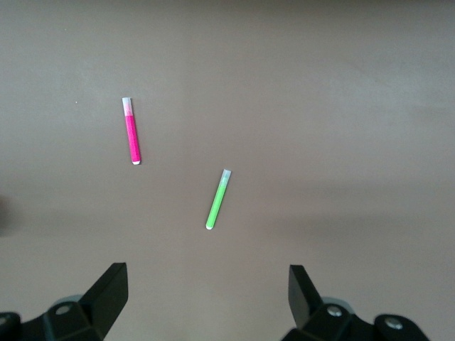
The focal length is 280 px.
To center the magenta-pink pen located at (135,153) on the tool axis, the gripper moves 17.5 cm left and 5.1 cm up.
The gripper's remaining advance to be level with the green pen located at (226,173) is 40.8 cm.
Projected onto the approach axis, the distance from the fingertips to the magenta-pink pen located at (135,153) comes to 40.1 cm.
